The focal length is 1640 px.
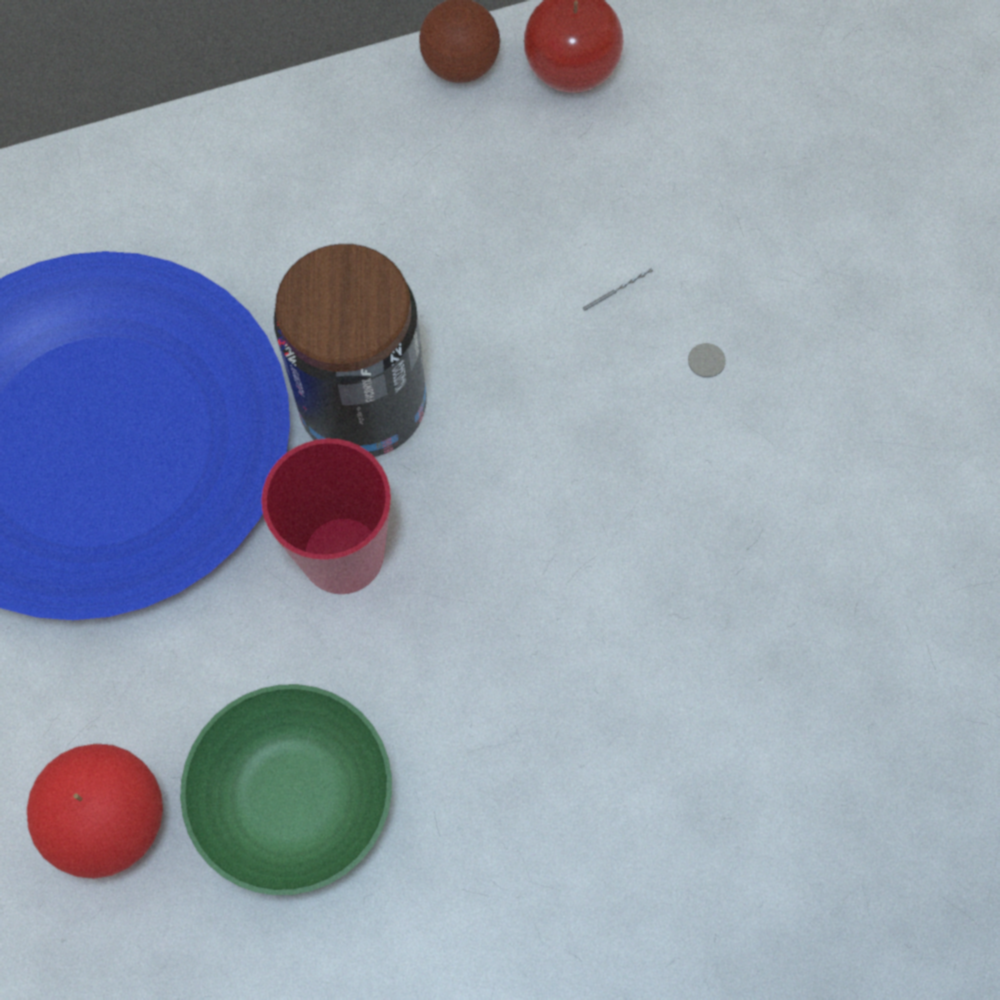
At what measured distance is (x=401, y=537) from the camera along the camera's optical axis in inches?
40.97

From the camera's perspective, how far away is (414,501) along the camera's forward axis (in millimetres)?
1049

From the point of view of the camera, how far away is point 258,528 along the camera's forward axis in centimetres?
104.3

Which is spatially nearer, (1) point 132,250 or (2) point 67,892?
(2) point 67,892

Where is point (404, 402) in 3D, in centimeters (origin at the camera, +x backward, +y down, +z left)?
(-100.6, -6.0, 5.9)

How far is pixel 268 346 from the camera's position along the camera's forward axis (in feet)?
3.487

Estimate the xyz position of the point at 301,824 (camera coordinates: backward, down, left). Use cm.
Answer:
(-97.3, 19.3, 11.8)

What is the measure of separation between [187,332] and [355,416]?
0.162m

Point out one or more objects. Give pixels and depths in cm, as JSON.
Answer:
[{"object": "bowl", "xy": [286, 789], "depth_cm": 98.0}, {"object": "coin", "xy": [706, 360], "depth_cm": 108.1}]

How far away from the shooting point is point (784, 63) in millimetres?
1166

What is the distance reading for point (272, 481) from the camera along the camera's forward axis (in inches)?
37.34

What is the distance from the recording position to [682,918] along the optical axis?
95.6 centimetres

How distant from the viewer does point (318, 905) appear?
0.960 m

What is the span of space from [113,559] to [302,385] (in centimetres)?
17.3

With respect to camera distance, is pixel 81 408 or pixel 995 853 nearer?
pixel 995 853

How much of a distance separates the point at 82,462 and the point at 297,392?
6.42 inches

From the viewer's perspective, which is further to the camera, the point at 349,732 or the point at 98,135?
the point at 98,135

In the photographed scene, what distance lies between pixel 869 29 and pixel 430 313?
0.386 m
